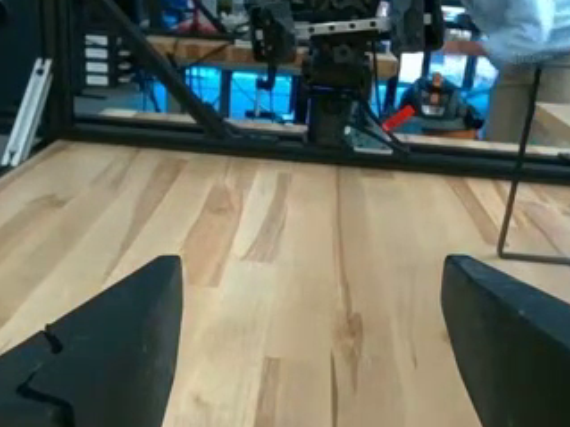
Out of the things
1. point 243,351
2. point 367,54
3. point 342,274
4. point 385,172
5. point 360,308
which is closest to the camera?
point 243,351

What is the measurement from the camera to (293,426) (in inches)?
12.88

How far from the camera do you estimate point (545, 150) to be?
831 mm

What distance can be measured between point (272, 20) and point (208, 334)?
311mm

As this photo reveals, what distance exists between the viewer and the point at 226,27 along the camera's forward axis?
184.6 centimetres

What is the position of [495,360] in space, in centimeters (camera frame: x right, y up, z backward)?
(3.2, -2.2, -8.8)

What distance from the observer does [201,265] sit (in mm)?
487

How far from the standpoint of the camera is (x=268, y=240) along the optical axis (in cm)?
54.1

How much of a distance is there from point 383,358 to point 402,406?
0.046 meters

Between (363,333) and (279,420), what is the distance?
109mm

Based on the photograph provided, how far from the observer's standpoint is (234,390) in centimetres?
35.1

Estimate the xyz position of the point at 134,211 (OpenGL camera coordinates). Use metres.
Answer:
(-0.150, 0.002, -0.576)

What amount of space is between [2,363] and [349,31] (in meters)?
0.550

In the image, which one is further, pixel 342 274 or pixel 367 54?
pixel 367 54

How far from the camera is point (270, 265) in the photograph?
497mm

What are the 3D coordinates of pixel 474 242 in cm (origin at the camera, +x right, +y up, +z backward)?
(18.5, -2.7, -57.2)

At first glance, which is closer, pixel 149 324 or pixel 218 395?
pixel 149 324

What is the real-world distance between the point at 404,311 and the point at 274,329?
0.104m

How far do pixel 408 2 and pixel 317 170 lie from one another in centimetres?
25.5

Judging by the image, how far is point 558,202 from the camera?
0.693 metres

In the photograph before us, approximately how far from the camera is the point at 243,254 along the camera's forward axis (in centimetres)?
51.0

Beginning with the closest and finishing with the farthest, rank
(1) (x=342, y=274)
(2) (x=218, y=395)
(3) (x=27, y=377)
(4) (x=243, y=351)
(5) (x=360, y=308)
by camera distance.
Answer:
(3) (x=27, y=377) < (2) (x=218, y=395) < (4) (x=243, y=351) < (5) (x=360, y=308) < (1) (x=342, y=274)

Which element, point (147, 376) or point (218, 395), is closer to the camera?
point (147, 376)
